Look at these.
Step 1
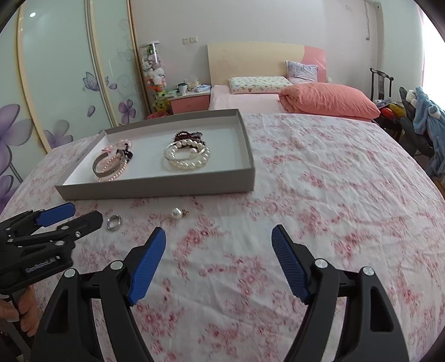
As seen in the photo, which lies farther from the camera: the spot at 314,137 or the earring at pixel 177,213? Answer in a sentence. That's the spot at 314,137.
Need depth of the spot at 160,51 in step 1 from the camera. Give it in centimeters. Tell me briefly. Looks like 168.4cm.
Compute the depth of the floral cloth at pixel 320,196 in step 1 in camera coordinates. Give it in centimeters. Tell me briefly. Around 19.4cm.
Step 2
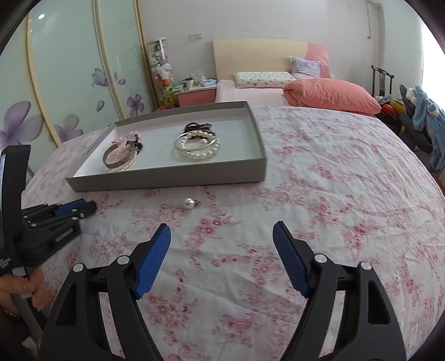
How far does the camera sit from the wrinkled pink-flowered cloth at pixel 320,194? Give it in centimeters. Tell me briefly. Around 17.9cm.
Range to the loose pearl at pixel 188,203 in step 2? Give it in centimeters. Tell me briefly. About 18.1cm.
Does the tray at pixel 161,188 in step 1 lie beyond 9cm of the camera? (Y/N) Y
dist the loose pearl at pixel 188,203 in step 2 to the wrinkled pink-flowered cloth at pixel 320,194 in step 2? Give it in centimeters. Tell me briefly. approx 15.2cm
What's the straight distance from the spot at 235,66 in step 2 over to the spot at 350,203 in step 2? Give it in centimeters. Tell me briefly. Around 213.5cm, point to point.
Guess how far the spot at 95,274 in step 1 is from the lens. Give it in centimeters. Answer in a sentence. The spot at 95,274 in step 1 sits about 6.4cm away.
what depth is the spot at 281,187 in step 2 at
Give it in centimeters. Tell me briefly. Roughly 19.6cm.
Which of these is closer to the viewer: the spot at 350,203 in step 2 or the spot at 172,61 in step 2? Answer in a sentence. It looks like the spot at 350,203 in step 2 is nearer.
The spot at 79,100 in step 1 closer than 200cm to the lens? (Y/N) Y
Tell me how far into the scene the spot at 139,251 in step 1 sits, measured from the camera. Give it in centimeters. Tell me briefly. Somewhere near 8.4cm.
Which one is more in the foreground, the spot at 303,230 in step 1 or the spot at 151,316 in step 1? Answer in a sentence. The spot at 151,316 in step 1 sits closer.
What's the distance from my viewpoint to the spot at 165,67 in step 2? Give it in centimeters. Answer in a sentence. That's 167.1cm.
